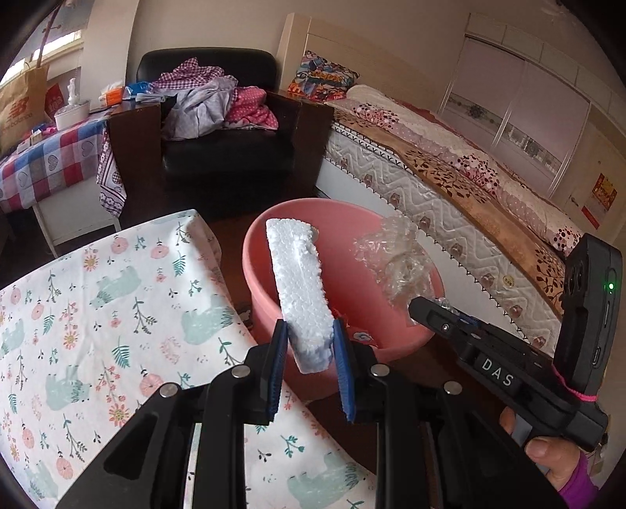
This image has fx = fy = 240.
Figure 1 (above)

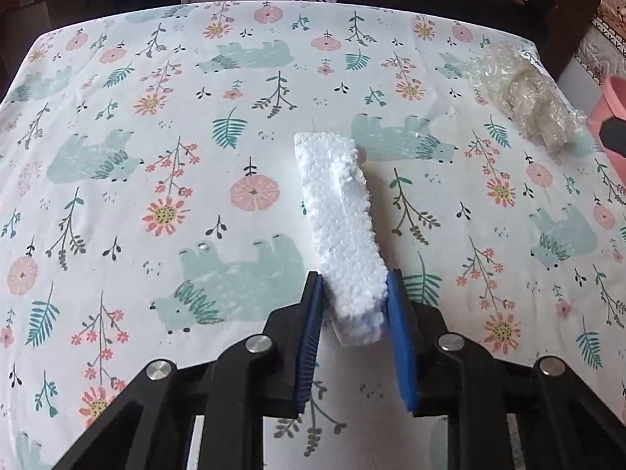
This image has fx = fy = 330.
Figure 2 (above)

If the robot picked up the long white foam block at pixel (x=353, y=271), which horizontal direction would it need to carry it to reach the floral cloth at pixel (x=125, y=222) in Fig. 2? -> left
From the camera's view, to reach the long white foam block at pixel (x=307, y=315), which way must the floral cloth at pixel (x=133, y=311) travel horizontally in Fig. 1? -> right
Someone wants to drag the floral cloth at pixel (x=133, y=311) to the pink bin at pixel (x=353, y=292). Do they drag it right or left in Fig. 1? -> right
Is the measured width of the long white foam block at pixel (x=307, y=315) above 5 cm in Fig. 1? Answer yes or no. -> no
